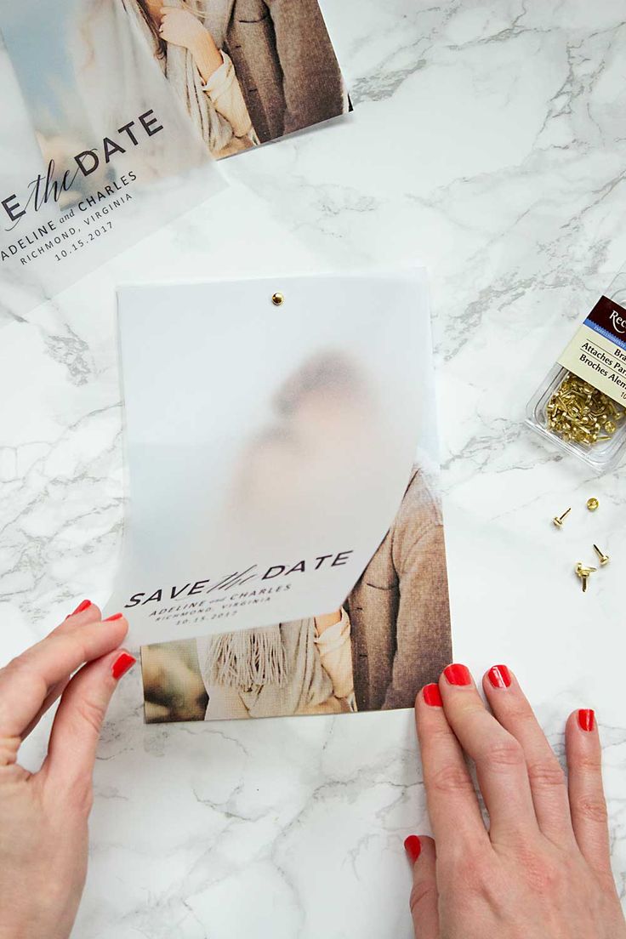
Prompt: Find the true width of the printed photo card at (281, 497).
Response: 12.3 cm

Prompt: Measure longest side of the printed photo card at (281, 497).
Response: 17.5 cm

Prompt: Estimate depth: the printed photo card at (281, 497).
Response: 45.0 cm

